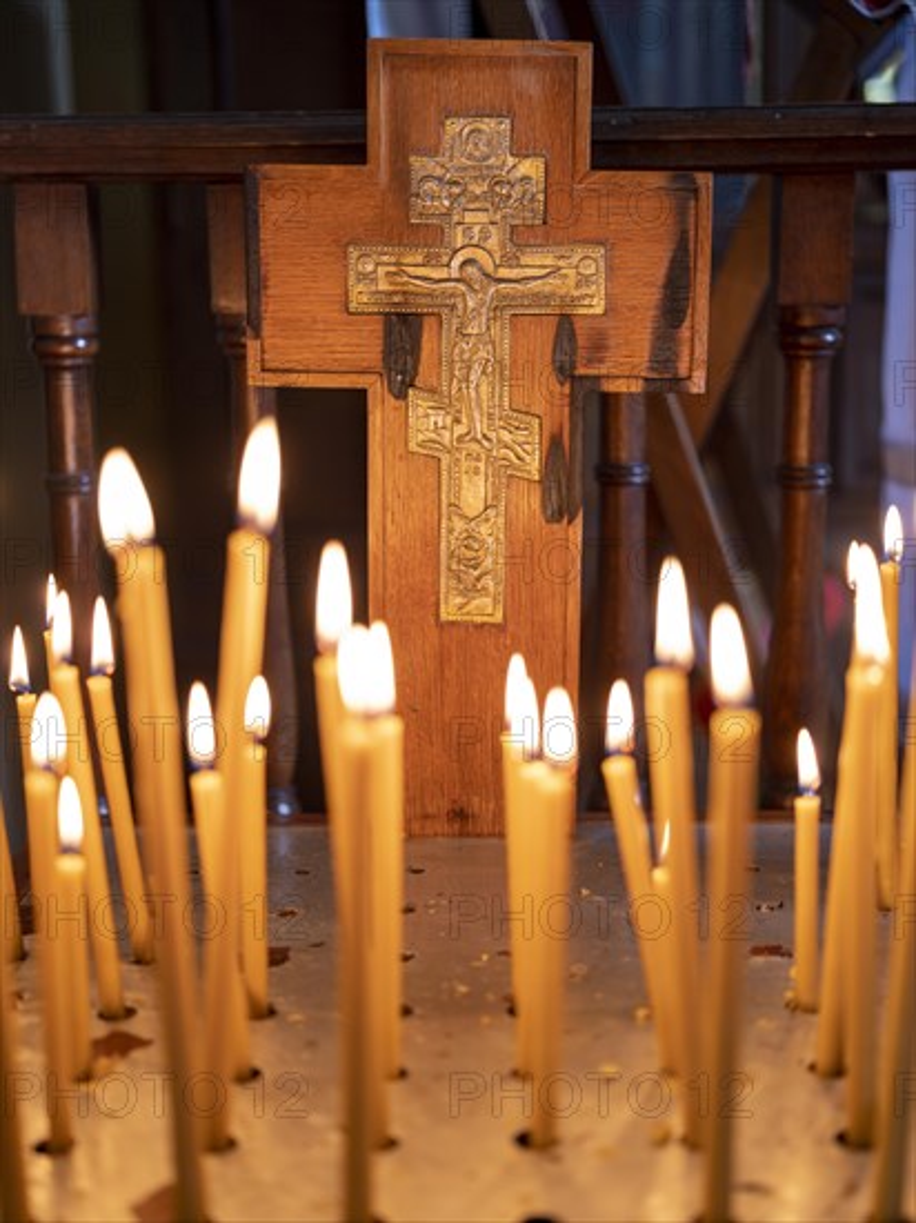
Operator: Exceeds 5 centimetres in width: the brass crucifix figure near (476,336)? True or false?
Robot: true
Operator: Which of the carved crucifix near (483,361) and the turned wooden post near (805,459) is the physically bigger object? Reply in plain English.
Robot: The carved crucifix wins.
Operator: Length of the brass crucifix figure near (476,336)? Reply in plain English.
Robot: Around 22.8 centimetres, longest side.
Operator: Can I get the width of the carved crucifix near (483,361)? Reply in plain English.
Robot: 20.3 centimetres
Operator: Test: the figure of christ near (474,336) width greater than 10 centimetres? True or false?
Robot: false
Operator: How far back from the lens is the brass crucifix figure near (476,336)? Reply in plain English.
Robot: Roughly 111.2 centimetres from the viewpoint.
